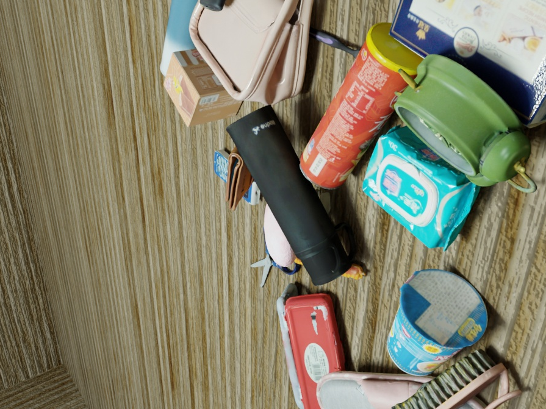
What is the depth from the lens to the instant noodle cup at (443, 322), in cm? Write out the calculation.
Edges: (428, 269), (428, 374)
True span parallel to the image plane ≈ 12.3 cm
Apparent span = 374 − 269 = 105 px
Focal length ≈ 560 px
Depth = focal length × true span ÷ apparent span = 560 × 12.3 ÷ 105 = 65.6 cm
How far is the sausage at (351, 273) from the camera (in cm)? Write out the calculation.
Edges: (294, 258), (365, 275)
True span parallel to the image plane ≈ 10.8 cm
Apparent span = √((365 − 294)² + (275 − 258)²) = 73 px
Depth = focal length × true span ÷ apparent span = 560 × 10.8 ÷ 73 = 82.8 cm
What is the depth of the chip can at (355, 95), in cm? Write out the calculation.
Edges: (389, 23), (320, 187)
True span parallel to the image plane ≈ 20.9 cm
Apparent span = √((389 − 320)² + (187 − 23)²) = 178 px
Depth = focal length × true span ÷ apparent span = 560 × 20.9 ÷ 178 = 65.8 cm
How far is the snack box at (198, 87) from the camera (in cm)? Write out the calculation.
Edges: (173, 52), (229, 117)
True span parallel to the image plane ≈ 13.8 cm
Apparent span = √((229 − 173)² + (117 − 52)²) = 86 px
Depth = focal length × true span ÷ apparent span = 560 × 13.8 ÷ 86 = 89.9 cm
